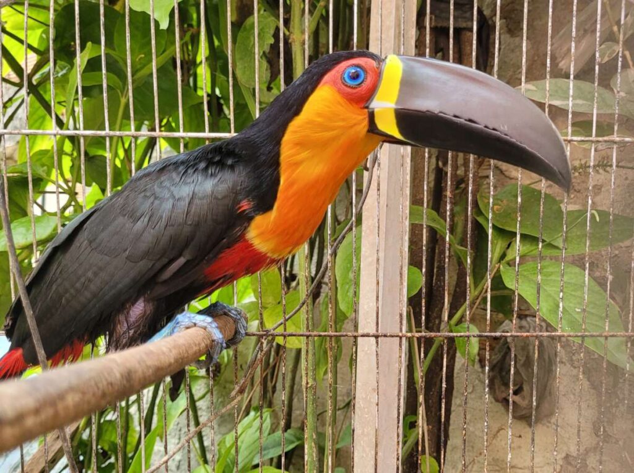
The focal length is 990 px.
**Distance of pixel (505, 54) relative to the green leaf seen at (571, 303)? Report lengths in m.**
0.317 metres

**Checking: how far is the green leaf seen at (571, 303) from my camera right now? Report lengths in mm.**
736 millimetres

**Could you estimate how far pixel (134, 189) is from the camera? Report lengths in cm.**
66.0 centimetres

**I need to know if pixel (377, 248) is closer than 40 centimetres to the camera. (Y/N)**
N

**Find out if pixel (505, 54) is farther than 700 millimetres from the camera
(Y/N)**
Y

